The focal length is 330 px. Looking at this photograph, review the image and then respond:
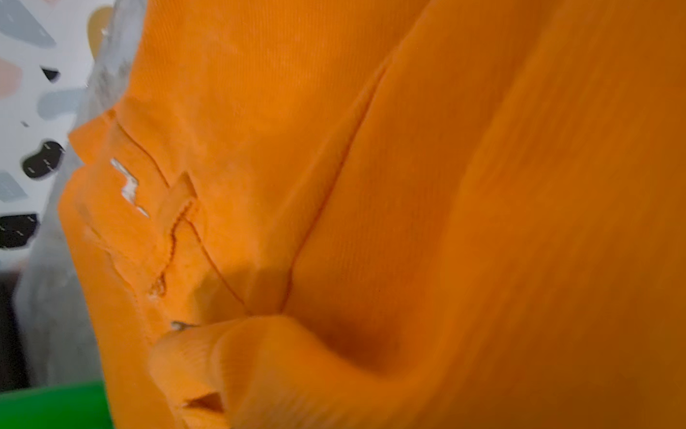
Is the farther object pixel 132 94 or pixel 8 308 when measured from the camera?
pixel 8 308

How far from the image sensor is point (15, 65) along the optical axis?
0.943 feet

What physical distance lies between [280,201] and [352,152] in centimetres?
2.8

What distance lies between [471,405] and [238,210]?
8.5 cm

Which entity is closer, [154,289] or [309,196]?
[309,196]

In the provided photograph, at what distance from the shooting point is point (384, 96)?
0.08 m

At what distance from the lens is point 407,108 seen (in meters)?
0.07

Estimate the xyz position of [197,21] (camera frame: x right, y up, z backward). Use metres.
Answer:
(-0.052, 0.066, -0.127)

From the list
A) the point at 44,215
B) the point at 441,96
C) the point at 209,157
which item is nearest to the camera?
the point at 441,96

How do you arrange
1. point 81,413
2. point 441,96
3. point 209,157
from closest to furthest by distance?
point 441,96 < point 209,157 < point 81,413

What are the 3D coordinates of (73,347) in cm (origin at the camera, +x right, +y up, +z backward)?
(-22.1, -10.4, -29.7)

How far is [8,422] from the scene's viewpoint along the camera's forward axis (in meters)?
0.18

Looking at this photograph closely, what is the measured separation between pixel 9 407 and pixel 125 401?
6.4 cm

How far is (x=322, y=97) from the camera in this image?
95mm

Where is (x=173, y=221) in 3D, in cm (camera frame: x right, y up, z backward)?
(-6.4, -0.2, -13.3)

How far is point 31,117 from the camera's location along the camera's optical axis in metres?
0.32

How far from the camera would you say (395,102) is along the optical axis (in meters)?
0.08

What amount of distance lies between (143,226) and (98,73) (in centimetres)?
18.8

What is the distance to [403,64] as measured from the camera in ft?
0.25

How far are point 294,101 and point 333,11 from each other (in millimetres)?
25

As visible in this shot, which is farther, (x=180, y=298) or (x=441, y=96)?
(x=180, y=298)

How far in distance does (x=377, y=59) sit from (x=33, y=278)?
0.43 meters

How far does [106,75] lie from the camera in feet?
0.85
